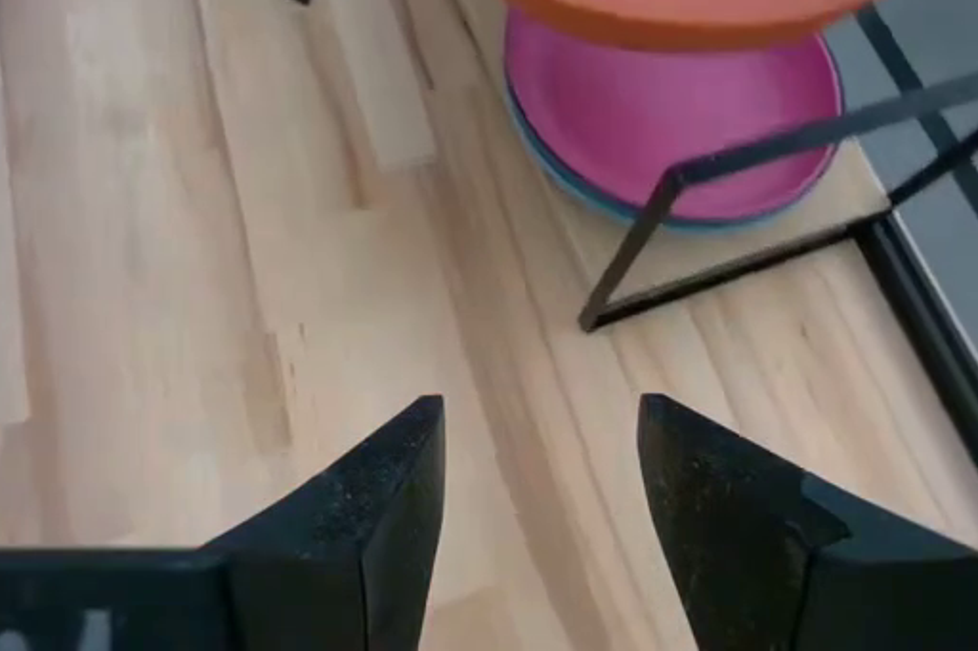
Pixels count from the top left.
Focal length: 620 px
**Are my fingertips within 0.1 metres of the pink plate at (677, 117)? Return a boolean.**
False

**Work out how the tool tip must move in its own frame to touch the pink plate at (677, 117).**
0.093 metres to the right, 0.034 metres up, 0.275 metres forward

